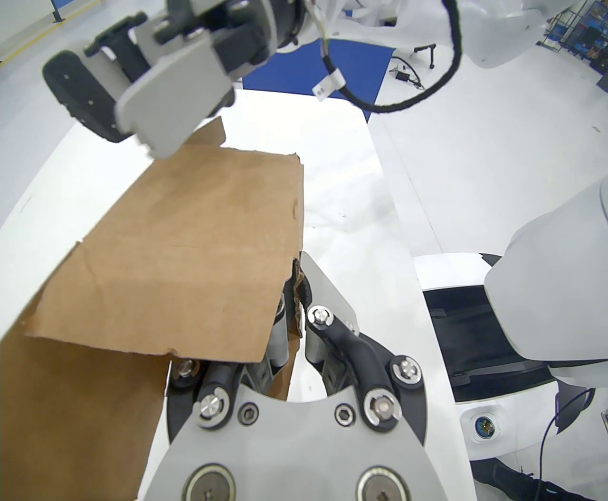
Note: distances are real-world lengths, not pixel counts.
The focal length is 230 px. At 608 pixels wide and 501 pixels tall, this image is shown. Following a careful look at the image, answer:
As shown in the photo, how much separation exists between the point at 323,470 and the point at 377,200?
0.388 m

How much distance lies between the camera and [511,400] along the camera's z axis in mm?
511

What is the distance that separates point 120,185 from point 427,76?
10.390 feet

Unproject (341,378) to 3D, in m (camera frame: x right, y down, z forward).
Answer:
(0.016, 0.042, 0.077)

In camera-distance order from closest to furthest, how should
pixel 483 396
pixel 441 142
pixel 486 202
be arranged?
pixel 483 396, pixel 486 202, pixel 441 142

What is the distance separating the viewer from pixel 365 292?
29.4cm

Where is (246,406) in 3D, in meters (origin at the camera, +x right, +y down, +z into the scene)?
(-0.013, 0.041, 0.060)

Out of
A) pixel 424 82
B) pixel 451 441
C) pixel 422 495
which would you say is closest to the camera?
pixel 422 495

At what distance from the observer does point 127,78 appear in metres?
0.129

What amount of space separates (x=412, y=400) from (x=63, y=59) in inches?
9.03

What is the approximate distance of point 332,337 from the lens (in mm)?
81

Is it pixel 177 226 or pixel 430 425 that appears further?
pixel 430 425

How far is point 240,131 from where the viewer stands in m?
0.439

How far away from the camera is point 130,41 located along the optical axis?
116mm

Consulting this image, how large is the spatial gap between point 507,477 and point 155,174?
3.859 feet

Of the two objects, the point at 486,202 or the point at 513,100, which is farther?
the point at 513,100

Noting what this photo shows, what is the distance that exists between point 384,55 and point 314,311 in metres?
1.246

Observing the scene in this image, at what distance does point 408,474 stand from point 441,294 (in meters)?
0.758

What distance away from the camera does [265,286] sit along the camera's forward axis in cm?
7.4

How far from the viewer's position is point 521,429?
487mm

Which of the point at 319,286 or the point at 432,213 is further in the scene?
the point at 432,213

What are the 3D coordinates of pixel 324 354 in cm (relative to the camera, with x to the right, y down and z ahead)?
(1.1, 3.7, 8.5)

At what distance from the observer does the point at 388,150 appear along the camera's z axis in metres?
1.625
